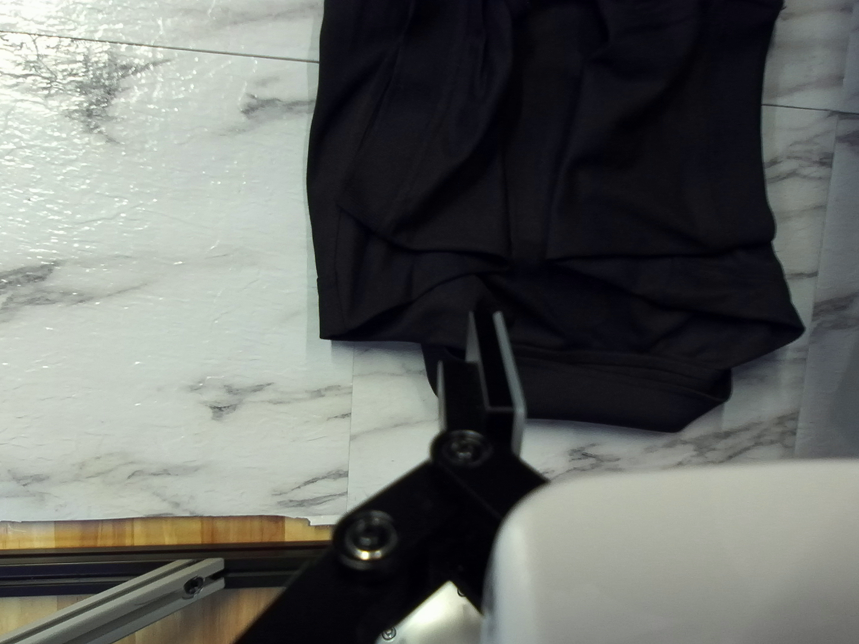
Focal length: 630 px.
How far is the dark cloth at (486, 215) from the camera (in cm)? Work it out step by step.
Physical span ≈ 27.8 cm
Edges: (311, 215), (772, 215)
Span in the image = 772 - 311 = 461 px
Distance = focal length × physical span / span in the image = 630 × 27.8 / 461 = 38.0 cm
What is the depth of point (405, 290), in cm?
36.1
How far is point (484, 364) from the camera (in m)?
0.123
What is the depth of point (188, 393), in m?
0.373
